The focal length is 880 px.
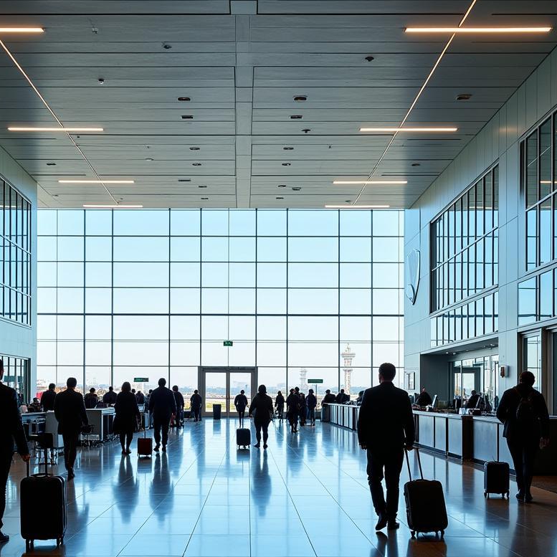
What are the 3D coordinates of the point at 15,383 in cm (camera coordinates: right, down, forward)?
(-788, 316, 2611)

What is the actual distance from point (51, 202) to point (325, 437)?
14.1 meters

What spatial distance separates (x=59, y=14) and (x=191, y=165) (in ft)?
39.6

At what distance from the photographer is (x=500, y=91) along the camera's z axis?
19.9 metres

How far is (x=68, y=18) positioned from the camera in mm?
15194

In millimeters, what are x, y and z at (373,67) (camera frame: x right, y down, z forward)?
(1923, -4259, 17979)

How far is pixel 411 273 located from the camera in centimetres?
3371

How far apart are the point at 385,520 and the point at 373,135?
619 inches

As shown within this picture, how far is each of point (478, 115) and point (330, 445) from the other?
9.08 meters

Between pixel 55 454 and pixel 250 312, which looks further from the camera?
pixel 250 312

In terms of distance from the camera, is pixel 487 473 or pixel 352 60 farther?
pixel 352 60

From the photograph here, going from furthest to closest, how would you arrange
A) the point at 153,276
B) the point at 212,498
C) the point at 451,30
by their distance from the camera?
the point at 153,276 > the point at 451,30 > the point at 212,498

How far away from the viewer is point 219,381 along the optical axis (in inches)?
1585

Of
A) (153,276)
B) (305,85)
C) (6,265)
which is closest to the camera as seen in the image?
(305,85)

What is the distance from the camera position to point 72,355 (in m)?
39.3

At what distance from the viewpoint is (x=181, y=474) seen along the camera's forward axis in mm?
14612

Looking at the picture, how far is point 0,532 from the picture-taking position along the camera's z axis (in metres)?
8.11

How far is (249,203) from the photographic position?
33.7 metres

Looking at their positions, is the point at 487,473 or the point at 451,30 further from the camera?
the point at 451,30

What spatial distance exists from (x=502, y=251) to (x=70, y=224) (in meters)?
23.9

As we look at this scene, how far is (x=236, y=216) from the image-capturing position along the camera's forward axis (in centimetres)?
4079

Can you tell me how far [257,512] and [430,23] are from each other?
9512mm

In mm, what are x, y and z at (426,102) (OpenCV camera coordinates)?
(3399, -4046, 20532)
